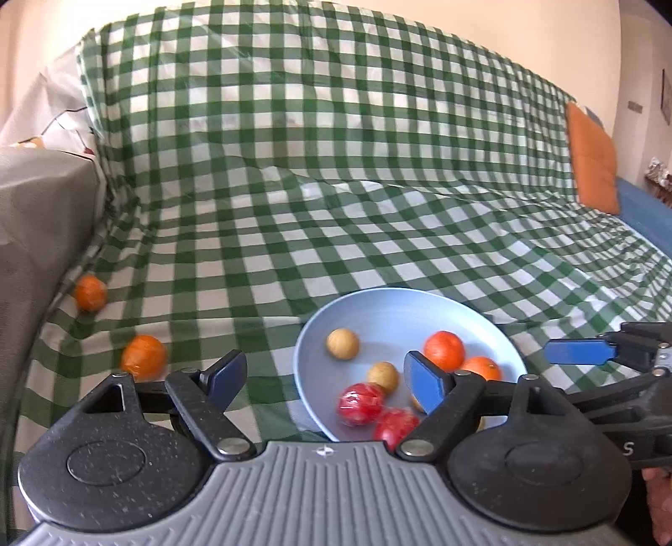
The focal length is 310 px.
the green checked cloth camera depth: 0.55 metres
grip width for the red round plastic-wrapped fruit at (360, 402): 0.03 metres
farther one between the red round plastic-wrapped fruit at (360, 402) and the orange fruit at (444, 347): the orange fruit
